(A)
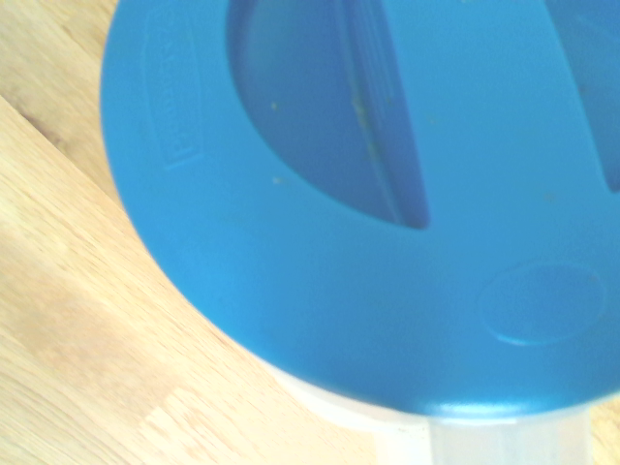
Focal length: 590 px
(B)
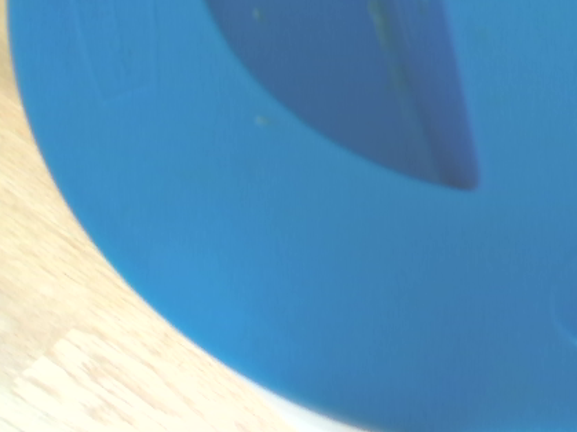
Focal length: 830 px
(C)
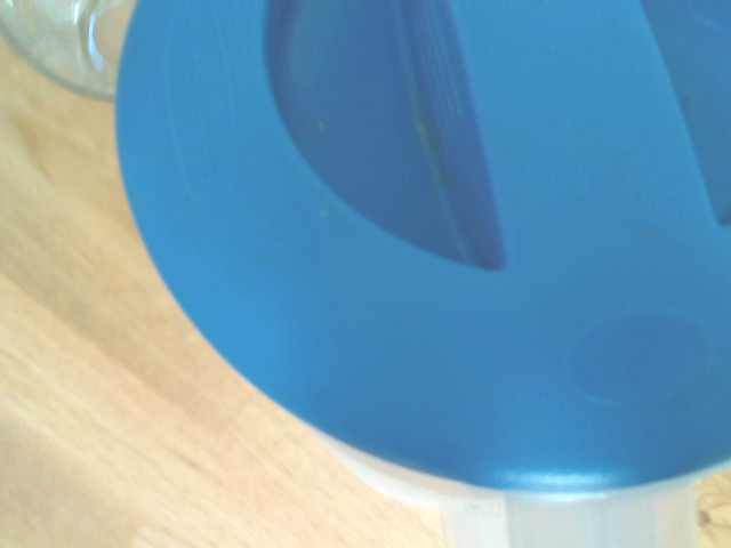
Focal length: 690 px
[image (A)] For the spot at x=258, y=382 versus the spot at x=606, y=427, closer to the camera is the spot at x=258, y=382.
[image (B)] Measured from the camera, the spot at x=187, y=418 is 41.6 centimeters away.
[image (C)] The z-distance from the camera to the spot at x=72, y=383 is 37.0 centimeters.
